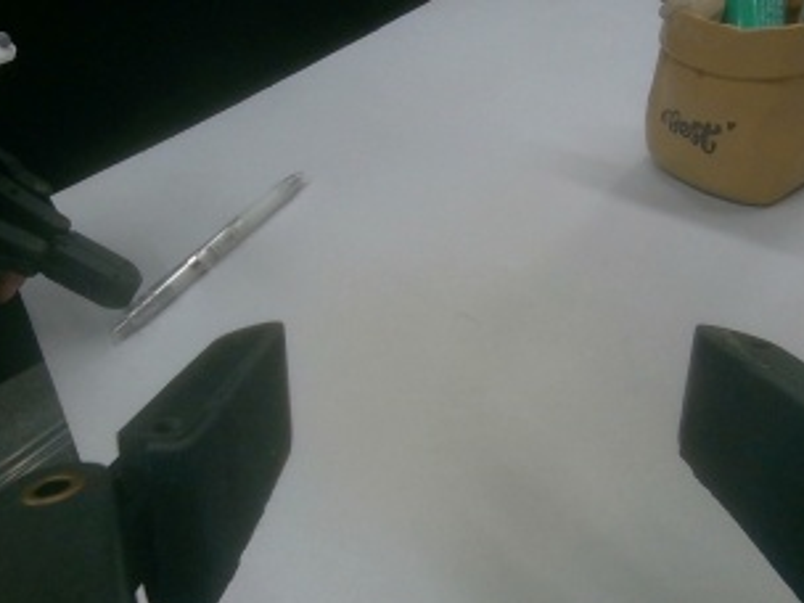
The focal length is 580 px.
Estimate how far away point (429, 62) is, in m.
0.46
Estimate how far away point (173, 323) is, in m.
0.29
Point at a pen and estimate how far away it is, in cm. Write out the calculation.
Location: (210, 252)
Edges: (113, 335), (302, 177)
Apparent size = sqrt((302 - 113)^2 + (335 - 177)^2) = 246 px
Actual size: about 14.7 cm
Depth = focal length * actual size / apparent size = 580 * 14.7 / 246 = 34.7 cm
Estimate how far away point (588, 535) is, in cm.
17.0
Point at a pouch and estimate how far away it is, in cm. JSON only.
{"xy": [757, 107], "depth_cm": 22.0}
